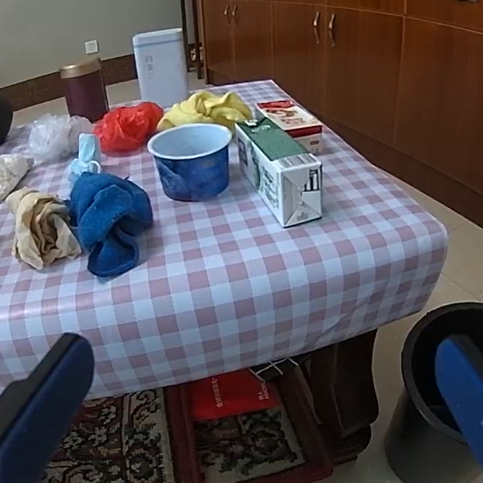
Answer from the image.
Scanning this photo from top to bottom, which do you reach first, the maroon canister @ (85,86) or the blue paper cup @ (199,159)? the maroon canister
Suppose this picture is shown in a mirrored, selfie-style preview. Does the blue paper cup @ (199,159) appear on the right or left side of the maroon canister @ (85,86)? left
Assuming the maroon canister @ (85,86) and the blue paper cup @ (199,159) were identical in real size, which would cover more pixels, the maroon canister @ (85,86) or the blue paper cup @ (199,159)? the blue paper cup
Suppose each object is pasted where the other one was. Is the maroon canister @ (85,86) now to the left or right of the blue paper cup @ (199,159)? right
